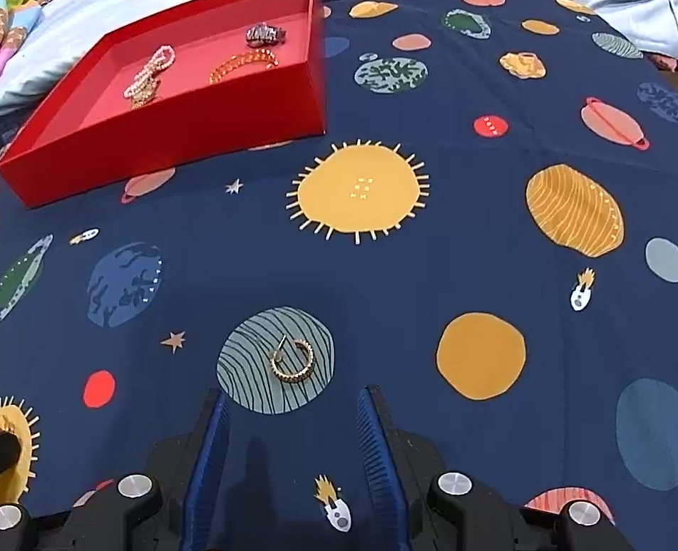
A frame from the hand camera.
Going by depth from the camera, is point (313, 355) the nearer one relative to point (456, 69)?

Yes.

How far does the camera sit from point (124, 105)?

35.2 cm.

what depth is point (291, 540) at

13.0 cm.

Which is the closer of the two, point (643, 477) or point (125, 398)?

Point (643, 477).

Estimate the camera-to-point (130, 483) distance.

7.1 cm.

